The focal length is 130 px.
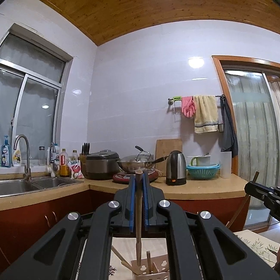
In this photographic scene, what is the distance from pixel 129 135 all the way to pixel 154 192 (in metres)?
1.36

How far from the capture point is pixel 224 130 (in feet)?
3.26

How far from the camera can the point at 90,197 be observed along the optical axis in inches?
35.06

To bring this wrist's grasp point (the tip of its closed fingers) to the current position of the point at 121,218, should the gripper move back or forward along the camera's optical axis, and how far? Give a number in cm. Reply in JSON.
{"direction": "back", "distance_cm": 5.9}

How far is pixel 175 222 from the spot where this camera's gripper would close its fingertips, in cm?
7.3

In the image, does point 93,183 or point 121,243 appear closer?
point 121,243

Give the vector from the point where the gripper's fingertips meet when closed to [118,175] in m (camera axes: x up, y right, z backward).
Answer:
(-0.235, -0.162, -0.853)

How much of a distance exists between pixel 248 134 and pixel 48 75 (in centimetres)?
259.4

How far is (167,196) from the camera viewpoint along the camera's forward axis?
676 millimetres

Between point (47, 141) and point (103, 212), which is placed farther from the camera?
point (47, 141)

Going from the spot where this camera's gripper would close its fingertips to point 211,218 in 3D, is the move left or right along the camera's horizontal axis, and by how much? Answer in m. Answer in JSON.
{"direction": "right", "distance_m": 0.044}

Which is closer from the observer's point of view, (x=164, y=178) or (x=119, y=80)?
(x=164, y=178)

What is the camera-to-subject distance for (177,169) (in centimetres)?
82.6

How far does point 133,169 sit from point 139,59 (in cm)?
137.0

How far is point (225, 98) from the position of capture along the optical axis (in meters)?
1.02

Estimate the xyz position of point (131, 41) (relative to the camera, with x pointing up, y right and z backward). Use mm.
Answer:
(1487, -116, -1589)

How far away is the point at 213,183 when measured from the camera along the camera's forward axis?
76.9cm

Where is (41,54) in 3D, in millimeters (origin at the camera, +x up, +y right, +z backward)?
(1138, -1275, -1086)

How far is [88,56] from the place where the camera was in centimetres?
168.1

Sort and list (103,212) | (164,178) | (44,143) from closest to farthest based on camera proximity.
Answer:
(103,212)
(164,178)
(44,143)

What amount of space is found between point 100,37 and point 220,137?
2314 millimetres

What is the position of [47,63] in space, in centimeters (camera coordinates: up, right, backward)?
(103.5, -121.8, -121.5)

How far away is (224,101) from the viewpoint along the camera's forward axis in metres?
1.03

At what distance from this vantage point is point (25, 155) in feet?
2.89

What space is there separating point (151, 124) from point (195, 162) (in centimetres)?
60.7

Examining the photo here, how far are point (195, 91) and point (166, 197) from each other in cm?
106.6

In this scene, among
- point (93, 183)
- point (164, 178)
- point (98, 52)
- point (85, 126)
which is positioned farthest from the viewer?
point (98, 52)
